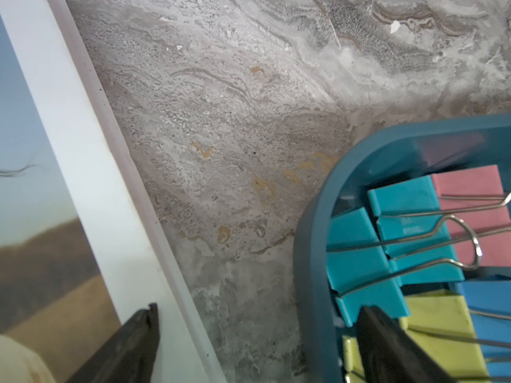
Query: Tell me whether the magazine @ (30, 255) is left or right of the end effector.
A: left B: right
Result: A
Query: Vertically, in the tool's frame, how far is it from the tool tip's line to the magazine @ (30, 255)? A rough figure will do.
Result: 0.02 m up
